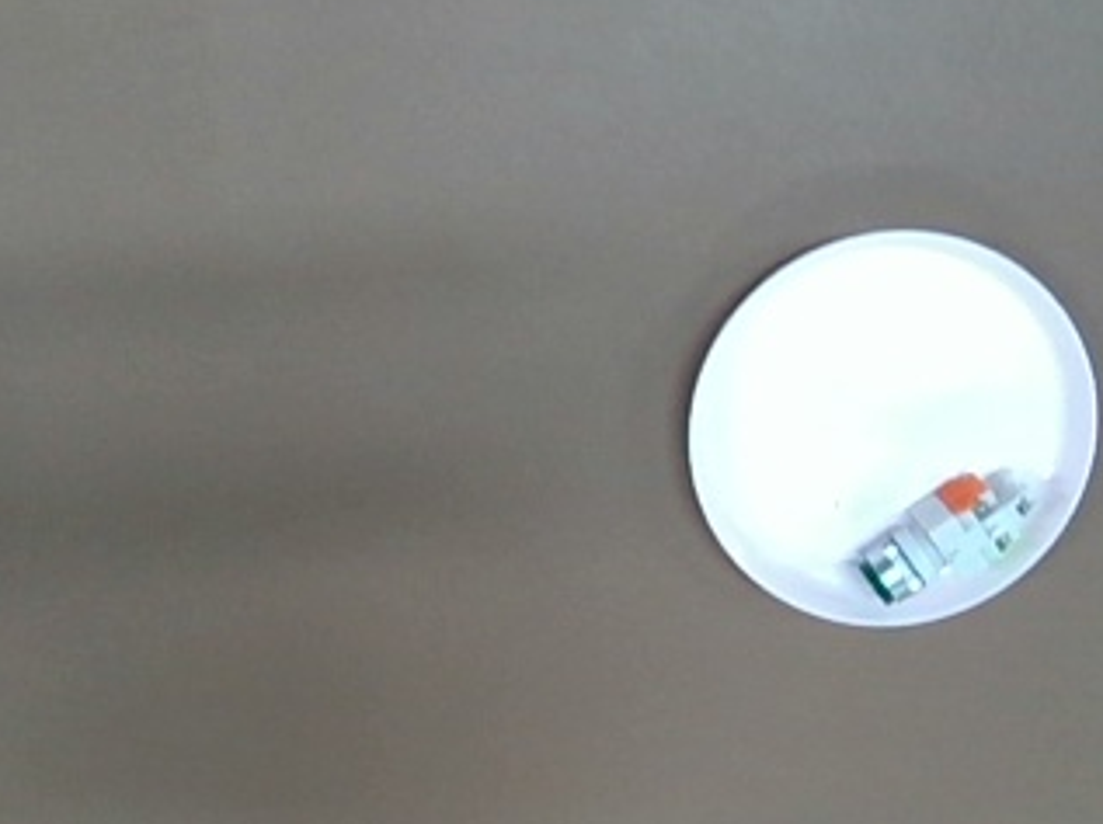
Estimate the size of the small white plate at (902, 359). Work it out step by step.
Physical size ≈ 18.4 cm
Edge pixels: (690, 427), (1094, 427)
Size in pixels = 1094 − 690 = 404 px
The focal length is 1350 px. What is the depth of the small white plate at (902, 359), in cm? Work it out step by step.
Depth = focal length × physical size ÷ size in pixels = 1350 × 18.4 ÷ 404 = 61.5 cm
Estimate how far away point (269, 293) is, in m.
0.619
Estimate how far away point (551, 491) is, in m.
0.637
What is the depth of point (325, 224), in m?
0.612
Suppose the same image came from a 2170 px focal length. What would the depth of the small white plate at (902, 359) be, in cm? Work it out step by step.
Depth = focal length × physical size ÷ size in pixels = 2170 × 18.4 ÷ 404 = 98.8 cm
